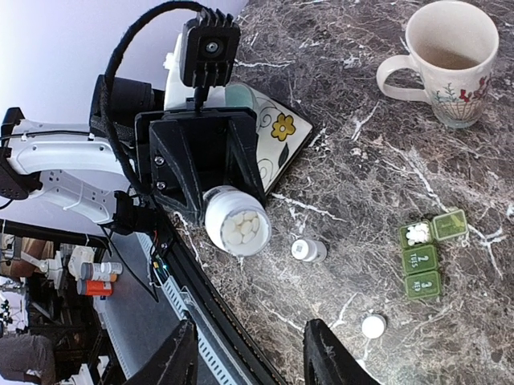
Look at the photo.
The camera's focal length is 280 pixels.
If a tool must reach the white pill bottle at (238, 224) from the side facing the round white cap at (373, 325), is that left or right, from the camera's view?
right

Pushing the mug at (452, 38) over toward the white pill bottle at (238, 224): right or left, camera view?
left

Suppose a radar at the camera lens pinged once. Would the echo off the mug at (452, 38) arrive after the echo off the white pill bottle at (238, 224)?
yes

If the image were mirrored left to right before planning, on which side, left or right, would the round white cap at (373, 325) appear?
left

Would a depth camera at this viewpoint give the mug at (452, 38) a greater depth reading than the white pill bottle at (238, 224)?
yes

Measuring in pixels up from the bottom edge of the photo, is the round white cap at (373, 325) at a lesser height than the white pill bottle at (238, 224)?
yes

